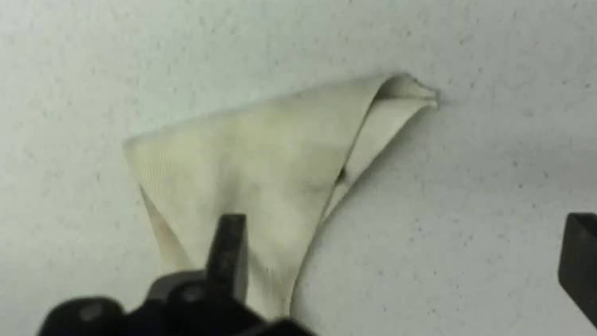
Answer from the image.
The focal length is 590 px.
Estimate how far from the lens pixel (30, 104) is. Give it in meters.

0.395

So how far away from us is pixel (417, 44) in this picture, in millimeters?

345

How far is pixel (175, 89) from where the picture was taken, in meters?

0.377

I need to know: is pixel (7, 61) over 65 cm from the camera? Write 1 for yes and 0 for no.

0

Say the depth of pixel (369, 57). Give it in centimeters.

35.2

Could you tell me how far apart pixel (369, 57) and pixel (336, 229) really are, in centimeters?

12.9

